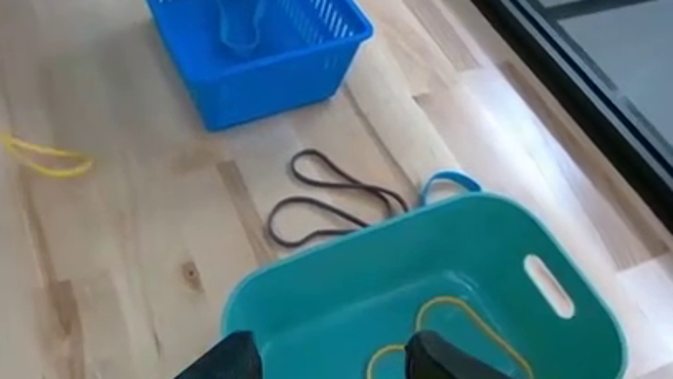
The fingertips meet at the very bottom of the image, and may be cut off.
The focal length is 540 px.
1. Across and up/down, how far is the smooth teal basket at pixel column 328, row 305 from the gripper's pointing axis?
0.8 cm to the right; 5.6 cm down
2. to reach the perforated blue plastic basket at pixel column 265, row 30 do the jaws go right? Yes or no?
no
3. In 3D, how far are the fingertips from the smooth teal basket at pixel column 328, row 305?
16.0 cm
